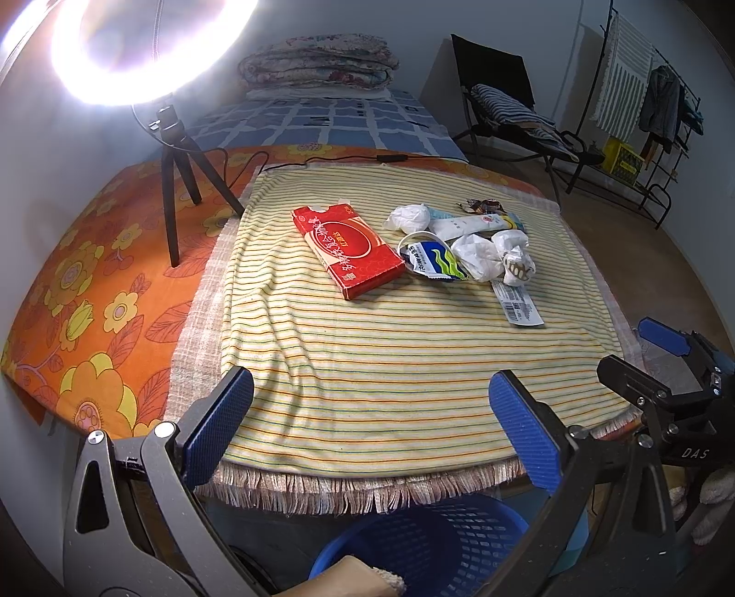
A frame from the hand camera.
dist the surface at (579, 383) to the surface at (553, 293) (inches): 5.6
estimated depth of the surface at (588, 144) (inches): 53.8
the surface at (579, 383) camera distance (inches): 10.2
